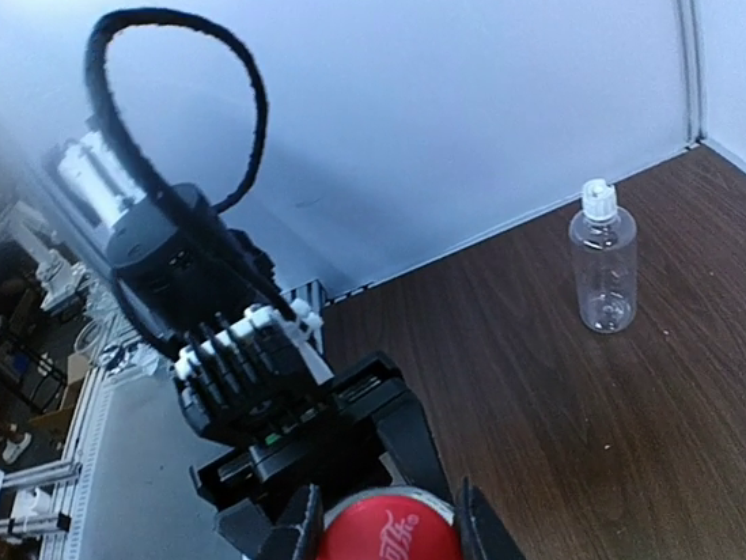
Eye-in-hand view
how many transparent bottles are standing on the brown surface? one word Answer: One
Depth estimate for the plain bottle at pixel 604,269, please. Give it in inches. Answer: Roughly 16.5 inches
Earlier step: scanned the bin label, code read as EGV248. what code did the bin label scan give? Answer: The bin label code was EGV248.
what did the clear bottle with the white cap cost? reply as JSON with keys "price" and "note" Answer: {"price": null, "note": "can't tell the price from a photo"}
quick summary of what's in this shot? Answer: A black robot gripper with a looping cable is at a red item with white lettering in the foreground, with a clear capped bottle standing on a dark wood-look surface by a pale wall.
